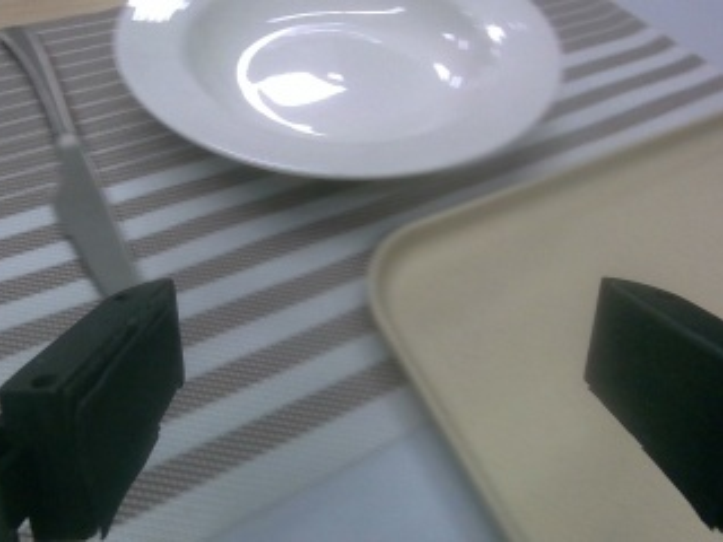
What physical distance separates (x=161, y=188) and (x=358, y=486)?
0.481ft

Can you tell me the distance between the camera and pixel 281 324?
7.02 inches

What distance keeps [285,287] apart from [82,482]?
0.13m

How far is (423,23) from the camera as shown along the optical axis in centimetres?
27.8

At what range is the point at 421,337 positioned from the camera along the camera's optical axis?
0.18 m

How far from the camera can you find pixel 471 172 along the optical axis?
0.765ft

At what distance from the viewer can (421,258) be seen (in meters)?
0.20

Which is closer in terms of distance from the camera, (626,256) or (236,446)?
(236,446)

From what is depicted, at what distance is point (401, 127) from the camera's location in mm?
238

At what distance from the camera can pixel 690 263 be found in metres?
0.21

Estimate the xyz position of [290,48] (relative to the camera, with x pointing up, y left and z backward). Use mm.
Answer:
(123, 40, -268)

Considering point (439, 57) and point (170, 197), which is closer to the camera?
point (170, 197)

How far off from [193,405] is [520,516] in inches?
4.26

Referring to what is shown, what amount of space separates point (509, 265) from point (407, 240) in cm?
4.3

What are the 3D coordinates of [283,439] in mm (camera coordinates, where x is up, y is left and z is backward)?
(-54, 25, -156)

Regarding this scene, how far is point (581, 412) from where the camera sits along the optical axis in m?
0.17

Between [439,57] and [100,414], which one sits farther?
[439,57]
